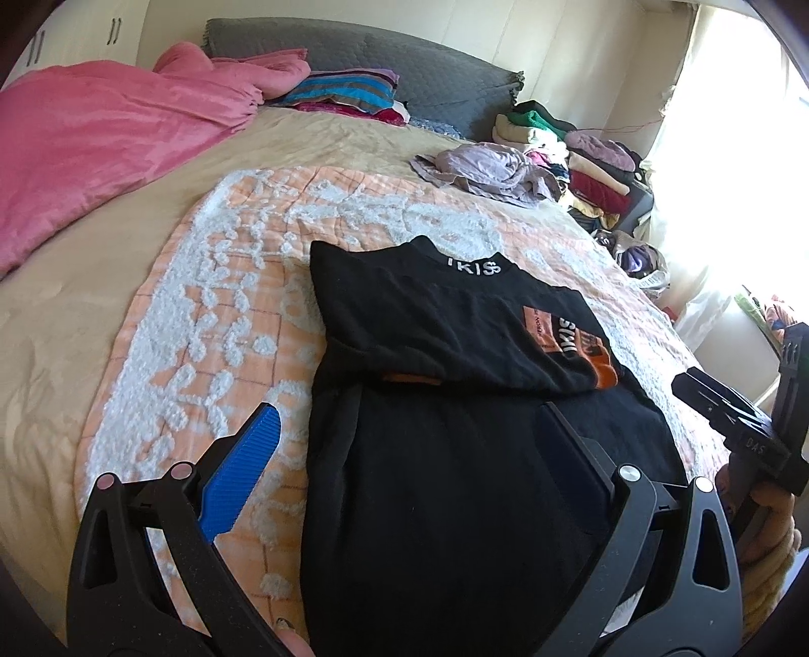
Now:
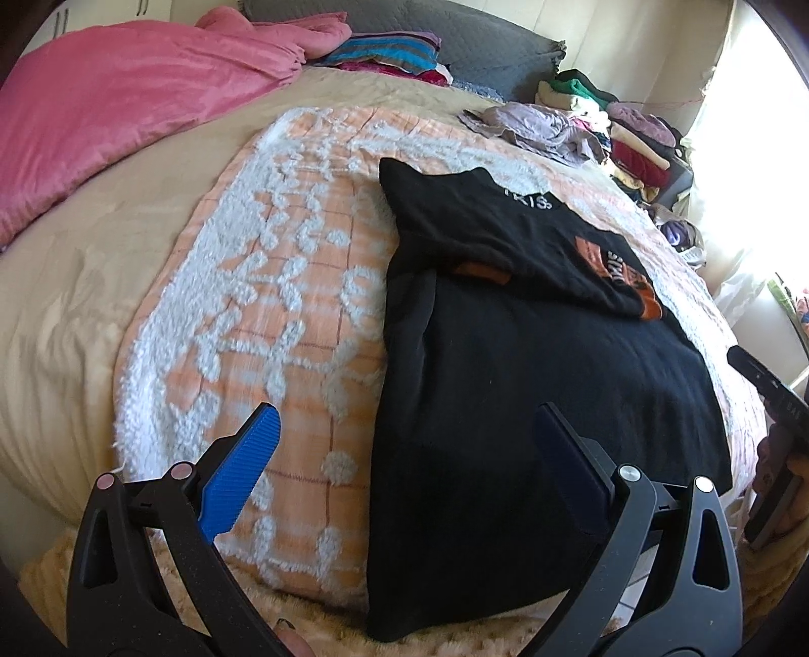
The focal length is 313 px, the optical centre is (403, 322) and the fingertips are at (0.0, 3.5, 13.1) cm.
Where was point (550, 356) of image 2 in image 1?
[482, 468]
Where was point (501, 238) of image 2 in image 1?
[435, 334]
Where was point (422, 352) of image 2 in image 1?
[341, 488]
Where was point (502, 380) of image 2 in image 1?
[427, 505]
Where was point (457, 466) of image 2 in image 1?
[380, 591]
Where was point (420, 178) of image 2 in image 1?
[353, 261]
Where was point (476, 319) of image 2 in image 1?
[401, 439]
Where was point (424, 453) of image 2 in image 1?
[346, 582]
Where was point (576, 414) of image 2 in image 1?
[513, 527]
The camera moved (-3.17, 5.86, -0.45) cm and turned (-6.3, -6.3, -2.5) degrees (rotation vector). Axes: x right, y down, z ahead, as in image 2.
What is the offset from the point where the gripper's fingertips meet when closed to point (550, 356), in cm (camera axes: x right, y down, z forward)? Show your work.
In image 1: (482, 468)
Lens distortion: too large to triangulate
Depth ~ 20.4 cm
Right of the camera ~ 10.5 cm
Down from the camera ~ 2.4 cm
Offset = (right, down, depth) - fingertips = (10.5, 2.4, 20.4) - (0.0, 3.5, 13.1) = (10.5, -1.1, 7.3) cm
Would the fingertips close on that exact spot? no
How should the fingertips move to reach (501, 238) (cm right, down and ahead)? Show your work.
In image 1: (435, 334)
Lens distortion: too large to triangulate
Depth ~ 26.5 cm
Right of the camera ~ 8.8 cm
Down from the camera ~ -7.6 cm
Offset = (right, down, depth) - fingertips = (8.8, -7.6, 26.5) - (0.0, 3.5, 13.1) = (8.8, -11.1, 13.4) cm
Would the fingertips close on that exact spot? no
